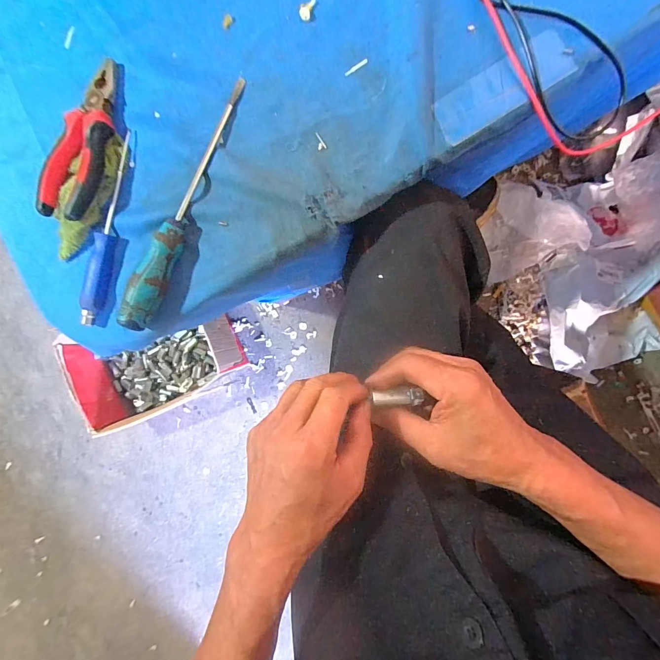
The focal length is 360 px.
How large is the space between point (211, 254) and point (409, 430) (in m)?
0.240

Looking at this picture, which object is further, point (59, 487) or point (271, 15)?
point (59, 487)

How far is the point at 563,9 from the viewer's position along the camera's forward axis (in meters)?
0.295

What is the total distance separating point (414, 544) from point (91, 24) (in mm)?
568

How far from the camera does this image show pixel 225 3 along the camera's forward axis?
0.338 metres

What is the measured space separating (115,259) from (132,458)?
0.930 metres

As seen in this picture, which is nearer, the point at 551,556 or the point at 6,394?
the point at 551,556

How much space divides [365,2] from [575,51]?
182mm

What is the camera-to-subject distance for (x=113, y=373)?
3.329 feet

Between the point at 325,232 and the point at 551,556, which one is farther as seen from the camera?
the point at 325,232

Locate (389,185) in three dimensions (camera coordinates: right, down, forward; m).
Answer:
(0.053, -0.129, 0.320)

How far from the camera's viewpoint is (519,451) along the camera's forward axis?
0.850 ft

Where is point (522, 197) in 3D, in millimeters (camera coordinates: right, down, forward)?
(428, -296, 800)

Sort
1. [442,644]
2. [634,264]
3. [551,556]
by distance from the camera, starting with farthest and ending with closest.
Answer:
[634,264], [551,556], [442,644]

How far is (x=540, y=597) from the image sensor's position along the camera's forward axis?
0.234m

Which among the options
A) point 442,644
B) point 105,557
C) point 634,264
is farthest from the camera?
point 105,557

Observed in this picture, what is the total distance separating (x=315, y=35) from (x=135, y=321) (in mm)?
309

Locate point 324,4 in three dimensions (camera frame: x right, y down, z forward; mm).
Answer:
(-5, -293, 324)

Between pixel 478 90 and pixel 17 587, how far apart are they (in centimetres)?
170.8

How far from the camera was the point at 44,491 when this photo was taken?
1.126 meters

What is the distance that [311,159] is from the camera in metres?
0.328

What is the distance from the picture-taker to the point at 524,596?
23.1 cm

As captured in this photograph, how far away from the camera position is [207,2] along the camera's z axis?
34.0 centimetres
